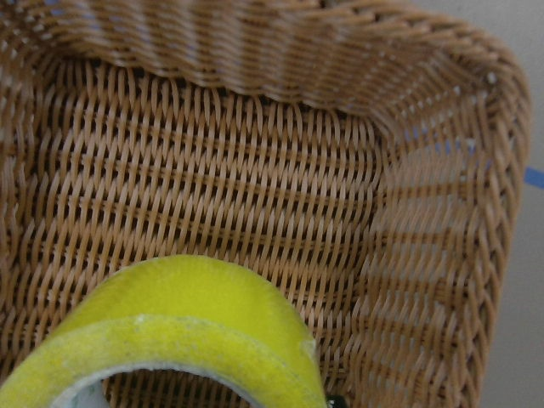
Is the spot at pixel (x=542, y=190) less than 4 inches from the camera?

No.

In this picture, how far from the camera is the spot at pixel (x=28, y=42)?

6.7 inches.

Which lies at a shorter distance from the camera: the spot at pixel (x=3, y=25) or the spot at pixel (x=371, y=335)?

The spot at pixel (x=3, y=25).

Which one is more distant from the lens: the spot at pixel (x=343, y=13) or the spot at pixel (x=184, y=311)?

The spot at pixel (x=343, y=13).

